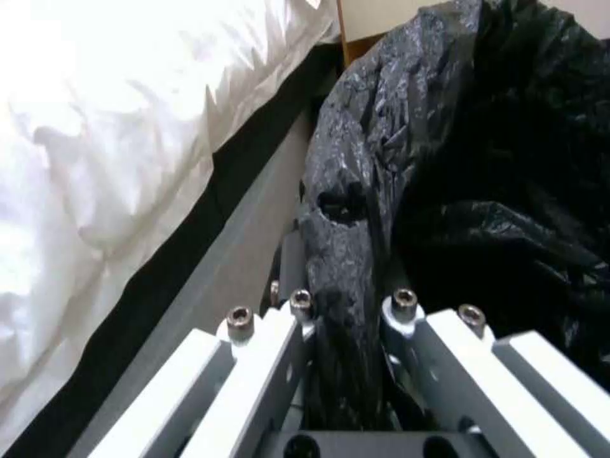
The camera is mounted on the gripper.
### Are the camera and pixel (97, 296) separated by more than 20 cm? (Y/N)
Y

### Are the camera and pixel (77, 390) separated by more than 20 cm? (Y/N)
Y

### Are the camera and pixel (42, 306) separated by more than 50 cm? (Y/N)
N

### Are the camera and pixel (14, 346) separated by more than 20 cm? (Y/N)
Y

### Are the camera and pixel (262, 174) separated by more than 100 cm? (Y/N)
N

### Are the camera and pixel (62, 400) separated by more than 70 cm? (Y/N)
N

